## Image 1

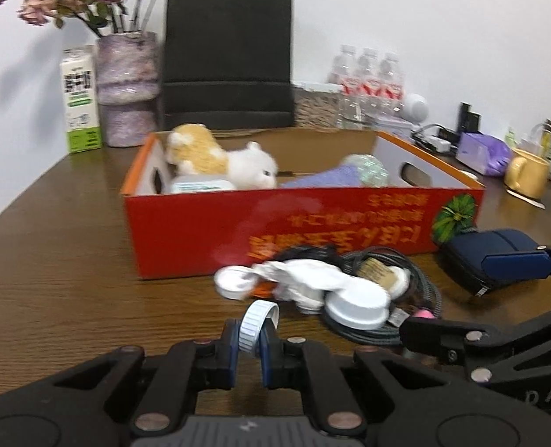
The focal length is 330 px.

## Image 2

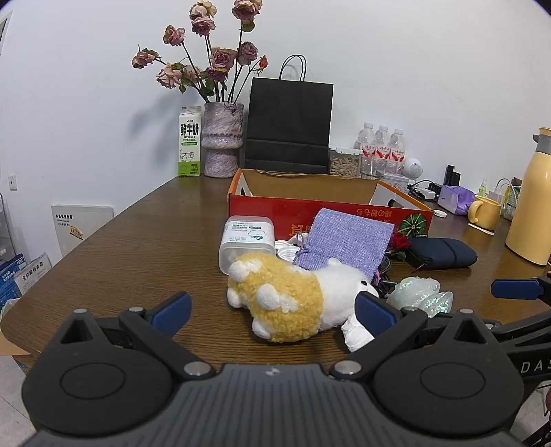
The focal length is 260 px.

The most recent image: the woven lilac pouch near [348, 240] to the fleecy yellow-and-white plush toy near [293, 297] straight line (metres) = 0.145
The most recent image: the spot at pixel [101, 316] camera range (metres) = 0.203
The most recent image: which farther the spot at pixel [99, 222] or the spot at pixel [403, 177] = spot at pixel [99, 222]
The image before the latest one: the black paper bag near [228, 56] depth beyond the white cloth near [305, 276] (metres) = 0.387
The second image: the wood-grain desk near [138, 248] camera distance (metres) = 0.337
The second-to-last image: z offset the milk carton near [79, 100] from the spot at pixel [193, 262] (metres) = 0.318
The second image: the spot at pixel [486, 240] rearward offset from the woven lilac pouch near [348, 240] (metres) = 0.172
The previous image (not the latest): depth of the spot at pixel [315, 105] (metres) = 0.662
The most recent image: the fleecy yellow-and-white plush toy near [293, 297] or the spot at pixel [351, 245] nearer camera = fleecy yellow-and-white plush toy near [293, 297]
